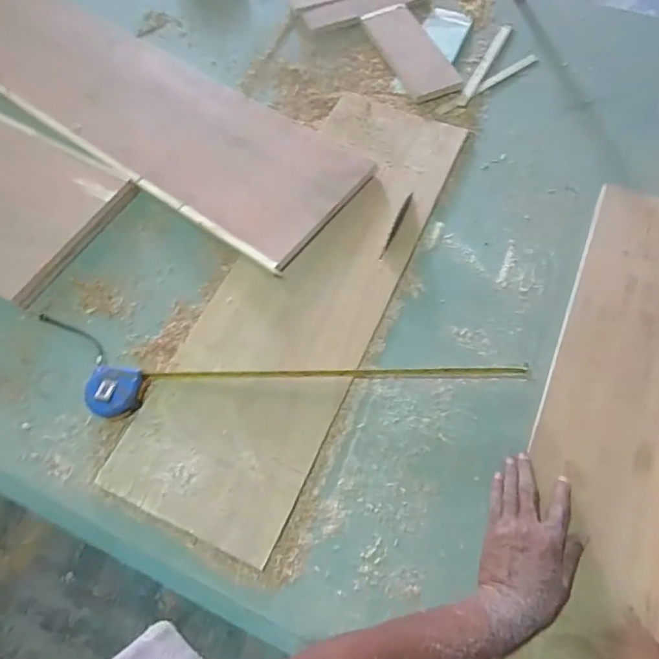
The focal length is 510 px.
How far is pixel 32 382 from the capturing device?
682 millimetres

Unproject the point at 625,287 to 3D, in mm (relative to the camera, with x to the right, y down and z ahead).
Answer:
(414, -59, 714)

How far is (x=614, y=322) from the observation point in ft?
2.264

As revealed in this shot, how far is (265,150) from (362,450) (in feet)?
1.737

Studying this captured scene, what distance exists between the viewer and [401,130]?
2.893 feet

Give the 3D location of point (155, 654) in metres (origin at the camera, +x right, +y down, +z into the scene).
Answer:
(-0.094, 0.175, 0.276)

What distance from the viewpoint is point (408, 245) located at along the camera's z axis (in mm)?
762

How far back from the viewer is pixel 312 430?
25.09 inches

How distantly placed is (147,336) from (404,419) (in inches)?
14.58

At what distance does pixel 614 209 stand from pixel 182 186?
0.678m

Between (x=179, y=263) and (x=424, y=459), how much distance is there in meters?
0.445

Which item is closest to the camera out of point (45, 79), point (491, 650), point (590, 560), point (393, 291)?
point (491, 650)

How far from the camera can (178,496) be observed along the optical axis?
60.2 centimetres

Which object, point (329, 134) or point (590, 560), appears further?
point (329, 134)

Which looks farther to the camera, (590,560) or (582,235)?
(582,235)

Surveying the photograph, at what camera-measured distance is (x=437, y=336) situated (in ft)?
2.296

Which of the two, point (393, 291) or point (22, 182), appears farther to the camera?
point (22, 182)

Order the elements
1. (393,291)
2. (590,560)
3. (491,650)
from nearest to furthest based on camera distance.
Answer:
(491,650)
(590,560)
(393,291)

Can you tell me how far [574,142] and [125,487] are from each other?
2.820 feet

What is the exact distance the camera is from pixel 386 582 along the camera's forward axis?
1.836ft

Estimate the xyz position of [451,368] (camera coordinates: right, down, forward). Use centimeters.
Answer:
(15.9, 5.0, 66.6)

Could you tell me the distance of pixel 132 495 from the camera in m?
0.608

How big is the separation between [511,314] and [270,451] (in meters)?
0.378
